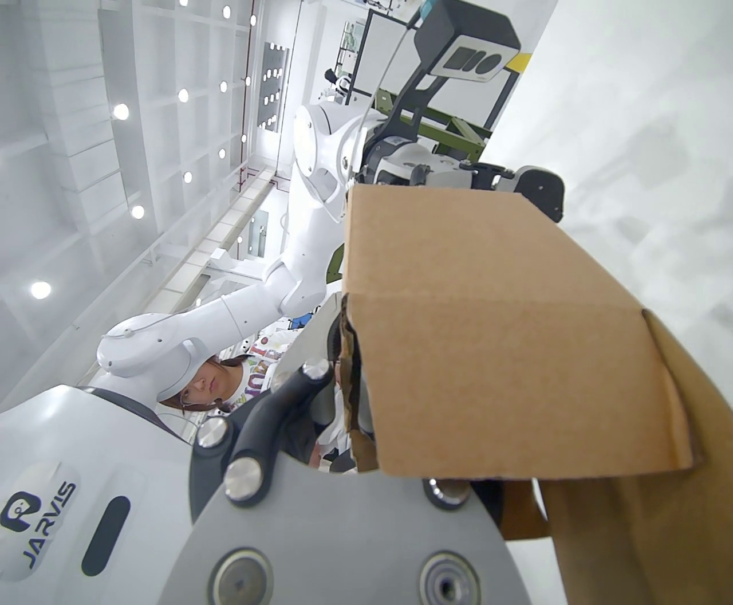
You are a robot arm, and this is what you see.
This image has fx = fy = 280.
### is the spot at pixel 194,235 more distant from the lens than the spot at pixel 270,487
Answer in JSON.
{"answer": true}

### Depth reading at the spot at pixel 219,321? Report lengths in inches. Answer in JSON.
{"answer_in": 18.2}

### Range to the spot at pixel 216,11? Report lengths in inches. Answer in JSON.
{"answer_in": 167.5}

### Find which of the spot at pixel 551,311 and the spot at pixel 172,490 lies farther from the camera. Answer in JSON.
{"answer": "spot at pixel 172,490"}

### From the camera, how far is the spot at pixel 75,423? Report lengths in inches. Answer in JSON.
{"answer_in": 10.9}

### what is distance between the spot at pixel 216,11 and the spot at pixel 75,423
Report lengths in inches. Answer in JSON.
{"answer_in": 261.5}

